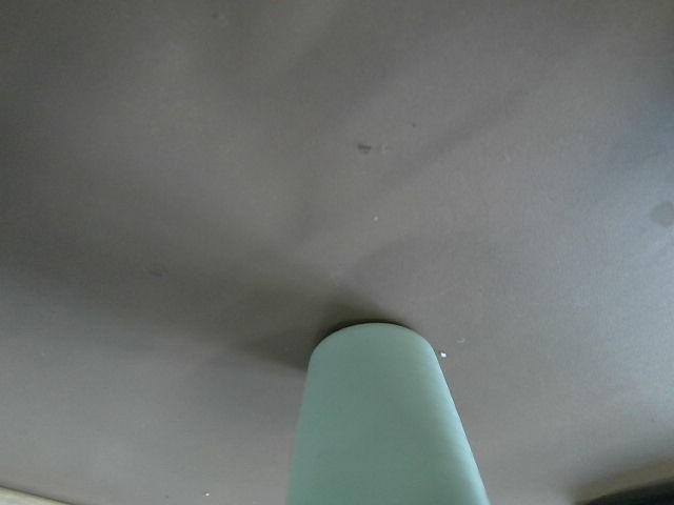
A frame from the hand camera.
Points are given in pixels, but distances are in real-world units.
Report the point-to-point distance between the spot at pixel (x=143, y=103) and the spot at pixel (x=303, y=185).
roughly 2.1in
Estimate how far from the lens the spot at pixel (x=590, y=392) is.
roughly 10.2in
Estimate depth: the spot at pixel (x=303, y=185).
roughly 6.4in
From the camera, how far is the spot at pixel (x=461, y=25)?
roughly 5.1in
